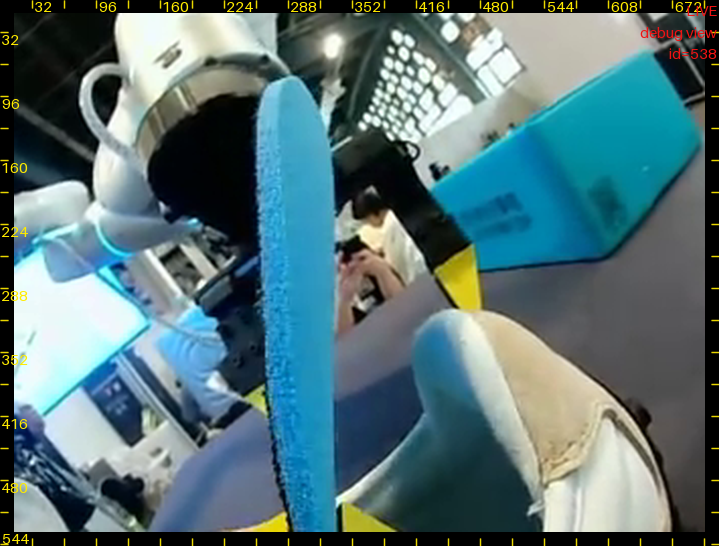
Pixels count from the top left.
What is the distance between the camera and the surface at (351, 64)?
8.02 meters.

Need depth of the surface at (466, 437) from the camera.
0.10 meters.

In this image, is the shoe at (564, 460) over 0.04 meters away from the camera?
Yes.

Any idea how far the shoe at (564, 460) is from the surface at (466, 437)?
0.03 meters.

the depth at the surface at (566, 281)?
0.38 meters.

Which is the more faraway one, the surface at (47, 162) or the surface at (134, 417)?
The surface at (47, 162).

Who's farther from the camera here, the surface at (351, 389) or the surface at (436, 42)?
The surface at (436, 42).

